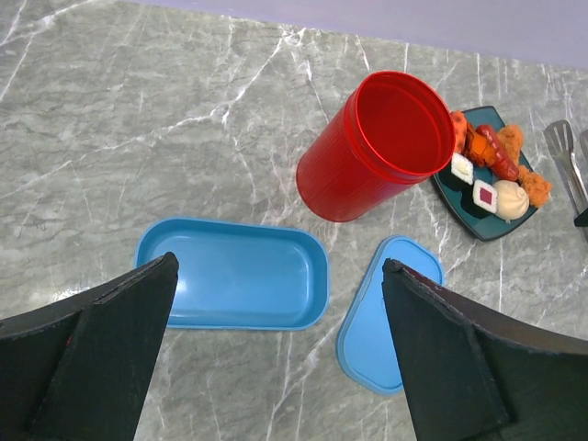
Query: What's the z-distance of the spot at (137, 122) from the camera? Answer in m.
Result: 0.398 metres
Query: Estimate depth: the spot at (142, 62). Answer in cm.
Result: 41.9 centimetres
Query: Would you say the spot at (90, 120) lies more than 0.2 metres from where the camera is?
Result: yes
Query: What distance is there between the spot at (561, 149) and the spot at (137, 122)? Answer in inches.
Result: 27.1 inches
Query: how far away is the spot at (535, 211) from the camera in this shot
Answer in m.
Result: 0.531 metres
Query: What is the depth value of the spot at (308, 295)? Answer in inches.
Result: 15.8 inches
